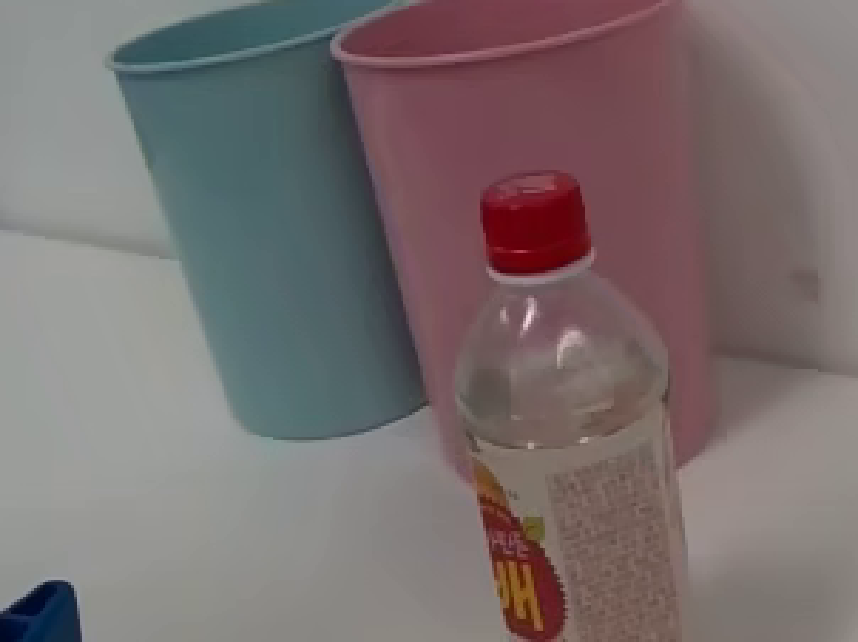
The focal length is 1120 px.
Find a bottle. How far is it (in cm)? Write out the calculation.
Position in the image: (575, 507)
Edge pixels: (473, 486), (674, 466)
Size in the image = √((674 - 473)² + (486 - 466)²) = 202 px
Actual size ≈ 6.3 cm
Distance = focal length · actual size / size in the image = 1120 · 6.3 / 202 = 34.9 cm
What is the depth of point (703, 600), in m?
0.458
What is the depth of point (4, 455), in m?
0.675
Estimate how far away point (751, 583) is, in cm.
46.2
